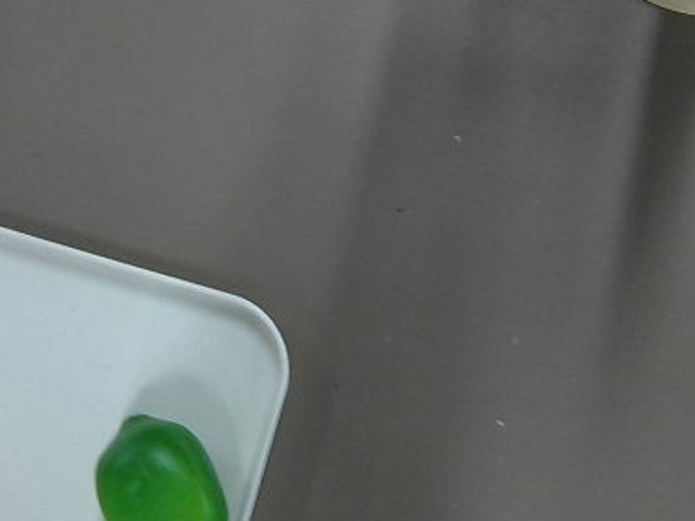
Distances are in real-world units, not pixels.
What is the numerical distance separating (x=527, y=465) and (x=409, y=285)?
0.094 metres

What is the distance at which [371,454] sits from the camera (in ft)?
1.272

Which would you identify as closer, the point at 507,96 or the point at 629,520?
the point at 629,520

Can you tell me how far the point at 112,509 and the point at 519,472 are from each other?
17.6 centimetres

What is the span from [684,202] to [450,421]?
14.5cm

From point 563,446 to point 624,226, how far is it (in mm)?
102

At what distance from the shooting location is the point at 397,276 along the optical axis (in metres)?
0.396

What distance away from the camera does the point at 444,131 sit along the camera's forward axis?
0.401 meters

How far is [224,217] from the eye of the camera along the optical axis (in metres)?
0.406

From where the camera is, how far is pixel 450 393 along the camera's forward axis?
1.273 feet

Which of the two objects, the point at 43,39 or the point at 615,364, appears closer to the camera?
the point at 615,364

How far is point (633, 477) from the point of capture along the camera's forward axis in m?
0.378

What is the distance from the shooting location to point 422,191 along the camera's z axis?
39.9 centimetres

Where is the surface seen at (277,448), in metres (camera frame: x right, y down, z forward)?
(-0.032, 0.086, 0.391)

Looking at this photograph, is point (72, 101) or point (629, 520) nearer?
point (629, 520)

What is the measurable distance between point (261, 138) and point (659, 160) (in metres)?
0.186

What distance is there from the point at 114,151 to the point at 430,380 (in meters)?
0.189

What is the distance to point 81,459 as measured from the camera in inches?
15.61

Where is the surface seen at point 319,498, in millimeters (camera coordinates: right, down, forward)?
(-13, 107, 387)

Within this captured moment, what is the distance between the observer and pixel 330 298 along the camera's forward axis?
1.303 feet

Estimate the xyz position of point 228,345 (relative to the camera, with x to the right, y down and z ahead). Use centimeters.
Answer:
(-5.6, 4.0, 39.7)
